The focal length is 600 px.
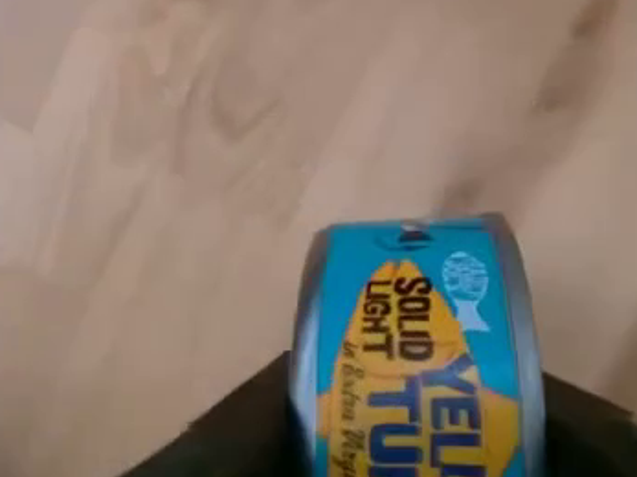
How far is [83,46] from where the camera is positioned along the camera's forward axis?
0.201 metres

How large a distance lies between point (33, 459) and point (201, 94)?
0.131 metres

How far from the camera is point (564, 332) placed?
157mm

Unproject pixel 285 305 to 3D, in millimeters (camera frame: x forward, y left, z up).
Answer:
(177, 10, -20)

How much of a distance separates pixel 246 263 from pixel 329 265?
97 mm

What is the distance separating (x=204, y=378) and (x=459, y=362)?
12.2 cm

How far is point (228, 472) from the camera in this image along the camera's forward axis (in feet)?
0.200

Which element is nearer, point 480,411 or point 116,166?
point 480,411

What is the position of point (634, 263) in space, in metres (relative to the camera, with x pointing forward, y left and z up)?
(0.155, -0.084, -0.007)

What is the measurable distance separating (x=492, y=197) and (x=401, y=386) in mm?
103

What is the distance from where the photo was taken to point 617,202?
0.515ft

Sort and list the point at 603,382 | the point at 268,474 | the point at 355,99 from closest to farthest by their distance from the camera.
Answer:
the point at 268,474
the point at 603,382
the point at 355,99

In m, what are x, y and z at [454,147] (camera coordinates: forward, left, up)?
(0.169, -0.038, 0.025)

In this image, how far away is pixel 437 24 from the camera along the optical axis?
173mm

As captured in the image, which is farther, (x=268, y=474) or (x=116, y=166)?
(x=116, y=166)

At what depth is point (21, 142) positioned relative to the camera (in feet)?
0.671

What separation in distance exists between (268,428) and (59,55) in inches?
6.92

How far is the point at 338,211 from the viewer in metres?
0.175

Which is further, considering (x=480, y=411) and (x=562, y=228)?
(x=562, y=228)

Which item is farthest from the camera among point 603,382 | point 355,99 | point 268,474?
point 355,99

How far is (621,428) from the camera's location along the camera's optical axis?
6.9 cm

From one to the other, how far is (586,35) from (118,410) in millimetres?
177

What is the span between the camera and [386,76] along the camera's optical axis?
175mm
